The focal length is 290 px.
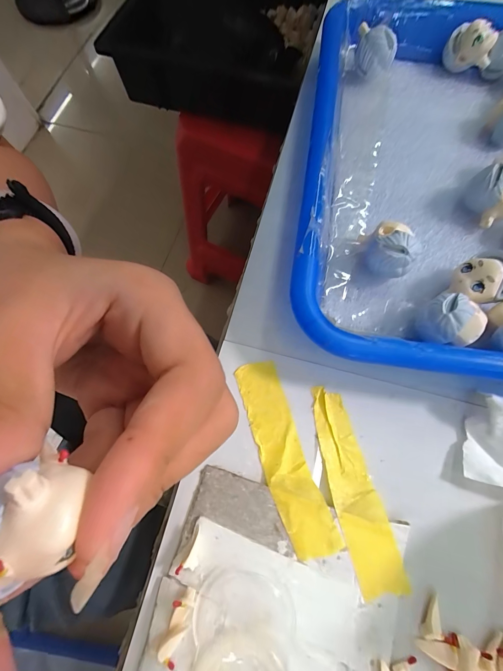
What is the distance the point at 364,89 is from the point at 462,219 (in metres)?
0.112

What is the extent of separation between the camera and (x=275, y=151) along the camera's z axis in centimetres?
48.2

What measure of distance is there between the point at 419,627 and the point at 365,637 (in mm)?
23

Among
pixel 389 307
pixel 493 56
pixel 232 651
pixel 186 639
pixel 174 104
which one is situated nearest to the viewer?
pixel 232 651

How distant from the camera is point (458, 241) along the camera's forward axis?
6.27 inches

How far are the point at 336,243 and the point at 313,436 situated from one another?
0.101 meters

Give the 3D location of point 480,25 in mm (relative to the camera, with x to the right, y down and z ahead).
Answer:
(139, -187, 177)

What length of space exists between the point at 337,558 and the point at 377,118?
0.242m

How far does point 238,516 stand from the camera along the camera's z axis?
0.407 ft

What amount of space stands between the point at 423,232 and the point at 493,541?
0.149 metres

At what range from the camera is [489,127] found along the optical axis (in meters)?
0.178

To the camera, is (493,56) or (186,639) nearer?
(186,639)

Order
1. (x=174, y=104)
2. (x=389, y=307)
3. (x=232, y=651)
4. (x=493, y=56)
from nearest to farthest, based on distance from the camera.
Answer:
(x=232, y=651) < (x=389, y=307) < (x=493, y=56) < (x=174, y=104)

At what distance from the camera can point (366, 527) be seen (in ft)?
0.400

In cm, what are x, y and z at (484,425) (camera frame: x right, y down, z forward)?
(10.7, 4.1, 13.4)

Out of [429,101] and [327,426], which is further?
[429,101]

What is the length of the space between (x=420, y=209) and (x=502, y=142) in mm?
72

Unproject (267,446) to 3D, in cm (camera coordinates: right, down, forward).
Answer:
(0.7, 5.1, 13.5)

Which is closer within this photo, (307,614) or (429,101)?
(307,614)

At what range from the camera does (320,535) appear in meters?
0.121

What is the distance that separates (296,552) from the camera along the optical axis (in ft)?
0.392

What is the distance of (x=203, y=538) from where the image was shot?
12.0 cm

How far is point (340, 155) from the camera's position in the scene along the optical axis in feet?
0.577
